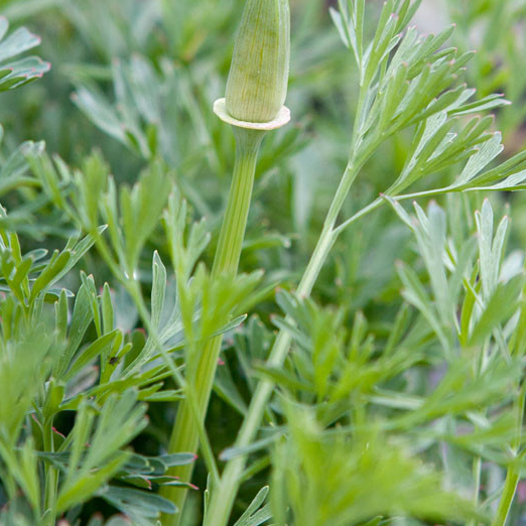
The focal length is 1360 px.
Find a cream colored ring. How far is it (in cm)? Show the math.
Position in the image: (251, 126)
Edges: (215, 112), (289, 122)
Apparent size = √((289 − 215)² + (122 − 112)²) = 75 px
Real size ≈ 1.0 cm
Distance from the camera = focal length × real size ÷ apparent size = 1360 × 1.0 ÷ 75 = 18.1 cm
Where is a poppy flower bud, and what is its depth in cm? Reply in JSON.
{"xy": [263, 40], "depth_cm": 17.6}
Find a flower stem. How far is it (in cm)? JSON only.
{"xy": [212, 347], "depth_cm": 17.9}
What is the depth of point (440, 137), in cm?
18.0
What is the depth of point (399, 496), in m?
0.15
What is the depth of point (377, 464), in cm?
15.3
